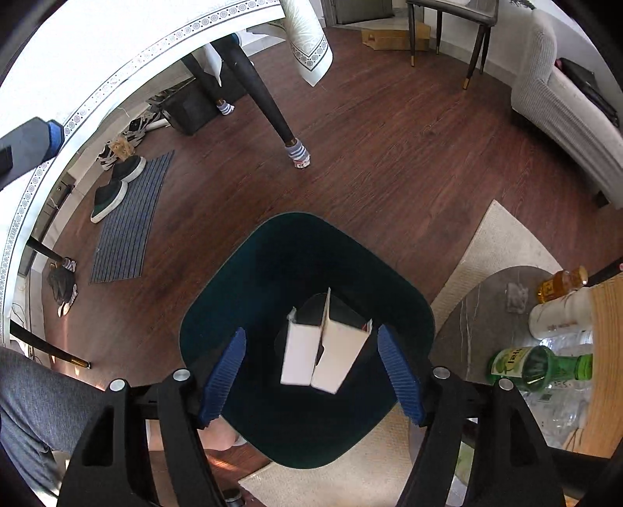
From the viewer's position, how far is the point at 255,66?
1.039 meters

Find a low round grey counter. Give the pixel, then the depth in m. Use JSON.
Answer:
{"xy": [479, 311], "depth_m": 0.318}

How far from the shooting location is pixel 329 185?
2.003ft

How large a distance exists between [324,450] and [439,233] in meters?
0.512

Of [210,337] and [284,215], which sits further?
[210,337]

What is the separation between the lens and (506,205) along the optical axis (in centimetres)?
50.3

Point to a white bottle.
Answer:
[565,317]

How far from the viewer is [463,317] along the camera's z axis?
322mm

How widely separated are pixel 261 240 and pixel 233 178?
1.670 feet

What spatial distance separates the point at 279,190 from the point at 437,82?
92.5cm

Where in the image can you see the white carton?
[325, 347]

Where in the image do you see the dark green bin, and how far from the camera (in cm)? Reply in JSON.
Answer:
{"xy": [249, 280], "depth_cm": 30.2}

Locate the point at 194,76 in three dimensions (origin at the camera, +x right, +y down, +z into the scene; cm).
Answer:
(-43.7, -69.9, 61.3)

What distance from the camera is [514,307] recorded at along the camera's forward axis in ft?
0.991

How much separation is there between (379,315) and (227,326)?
0.239 m

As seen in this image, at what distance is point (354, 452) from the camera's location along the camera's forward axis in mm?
374

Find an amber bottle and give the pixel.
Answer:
(562, 286)

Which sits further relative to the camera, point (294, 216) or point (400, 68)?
point (400, 68)

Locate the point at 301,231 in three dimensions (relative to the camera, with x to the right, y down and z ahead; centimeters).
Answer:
(-1.1, -3.7, 28.0)

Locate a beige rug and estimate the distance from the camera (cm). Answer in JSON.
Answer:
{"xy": [502, 249], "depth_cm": 46.5}

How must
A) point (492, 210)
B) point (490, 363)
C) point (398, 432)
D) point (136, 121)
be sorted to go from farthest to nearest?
point (136, 121) > point (492, 210) > point (398, 432) > point (490, 363)

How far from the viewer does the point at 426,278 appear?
483 mm

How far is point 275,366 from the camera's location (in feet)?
1.451
